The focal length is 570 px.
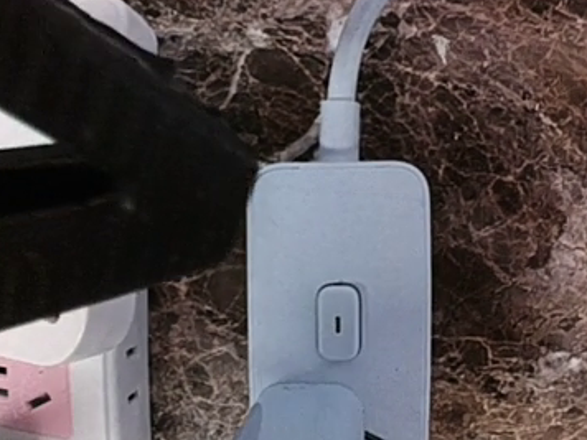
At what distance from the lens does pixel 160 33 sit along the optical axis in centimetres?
16.6

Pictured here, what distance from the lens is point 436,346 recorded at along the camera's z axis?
0.156 m

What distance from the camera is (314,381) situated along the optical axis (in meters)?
0.131

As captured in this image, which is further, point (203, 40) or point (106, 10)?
point (203, 40)

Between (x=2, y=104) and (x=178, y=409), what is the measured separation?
5.23 inches

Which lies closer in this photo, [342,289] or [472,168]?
[342,289]

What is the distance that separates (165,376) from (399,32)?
125 mm

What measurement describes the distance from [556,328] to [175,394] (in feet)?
0.378

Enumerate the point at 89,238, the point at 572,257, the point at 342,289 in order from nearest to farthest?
the point at 89,238 < the point at 342,289 < the point at 572,257

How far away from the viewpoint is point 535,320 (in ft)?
0.503

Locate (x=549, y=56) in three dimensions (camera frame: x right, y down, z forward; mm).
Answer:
(78, -49, 155)

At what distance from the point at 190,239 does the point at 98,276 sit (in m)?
0.013

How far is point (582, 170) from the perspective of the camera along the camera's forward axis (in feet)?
0.502

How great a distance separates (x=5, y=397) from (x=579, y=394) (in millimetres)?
166

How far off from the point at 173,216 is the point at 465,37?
0.124 m

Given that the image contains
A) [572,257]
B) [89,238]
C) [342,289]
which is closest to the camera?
[89,238]

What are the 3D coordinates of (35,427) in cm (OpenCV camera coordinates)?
(-7.0, 5.7, 13.6)

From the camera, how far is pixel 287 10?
16.3cm

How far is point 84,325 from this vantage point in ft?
0.340

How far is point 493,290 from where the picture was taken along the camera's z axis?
0.155m

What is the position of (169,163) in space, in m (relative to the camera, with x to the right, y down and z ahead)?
(-0.014, -0.006, 0.063)

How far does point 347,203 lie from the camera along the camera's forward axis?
0.432 ft

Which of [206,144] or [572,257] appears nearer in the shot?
[206,144]
